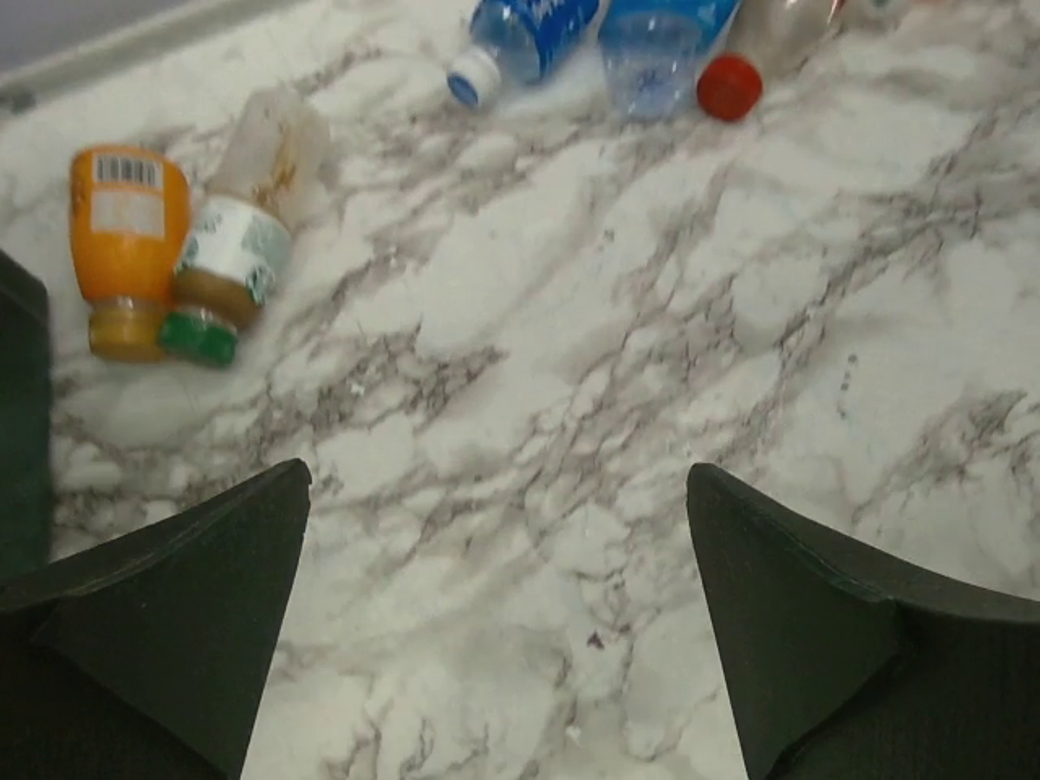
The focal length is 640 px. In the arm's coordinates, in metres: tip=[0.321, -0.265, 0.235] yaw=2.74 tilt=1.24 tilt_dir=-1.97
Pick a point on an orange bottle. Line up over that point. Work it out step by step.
Orange bottle: at (132, 195)
Where the gripper would land: (514, 571)
Error right in the image ≈ -0.217 m
Error up in the image ≈ 0.199 m
Image right, in the arm's axes = (cos(yaw), sin(yaw)) = (cos(2.74), sin(2.74)) = (-0.920, 0.391)
Image up, in the arm's axes = (-sin(yaw), cos(yaw)) = (-0.391, -0.920)
Move = error right × image right + error up × image up = -0.217 × (-0.920, 0.391) + 0.199 × (-0.391, -0.920) = (0.122, -0.268) m
New position = tip + move = (0.321, -0.265) + (0.122, -0.268) = (0.443, -0.533) m
Length of the move = √(0.122² + (-0.268)²) = 0.294 m
Already lined up (within 0.02 m)? 0.294 ≥ 0.02, so no
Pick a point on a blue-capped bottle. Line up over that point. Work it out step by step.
Blue-capped bottle: at (522, 36)
Where the gripper would land: (514, 571)
Error right in the image ≈ 0.004 m
Error up in the image ≈ 0.324 m
Image right, in the arm's axes = (cos(yaw), sin(yaw)) = (cos(2.74), sin(2.74)) = (-0.920, 0.391)
Image up, in the arm's axes = (-sin(yaw), cos(yaw)) = (-0.391, -0.920)
Move = error right × image right + error up × image up = 0.004 × (-0.920, 0.391) + 0.324 × (-0.391, -0.920) = (-0.130, -0.297) m
New position = tip + move = (0.321, -0.265) + (-0.130, -0.297) = (0.191, -0.562) m
Length of the move = √((-0.130)² + (-0.297)²) = 0.324 m
Already lined up (within 0.02 m)? 0.324 ≥ 0.02, so no
